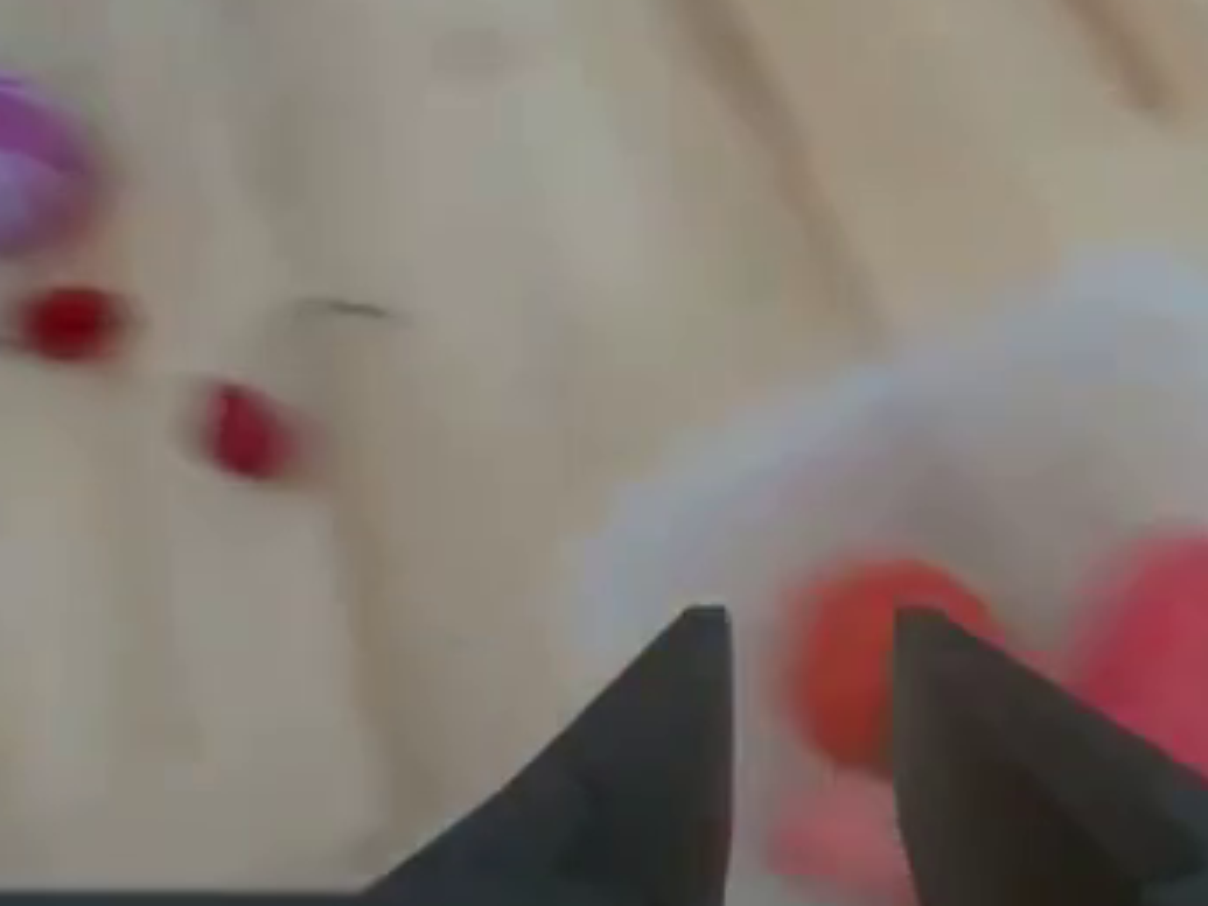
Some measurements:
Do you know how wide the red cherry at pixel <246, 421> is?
23 mm
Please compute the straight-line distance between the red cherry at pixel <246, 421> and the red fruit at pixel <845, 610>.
162 mm
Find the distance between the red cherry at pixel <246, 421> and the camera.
276 mm
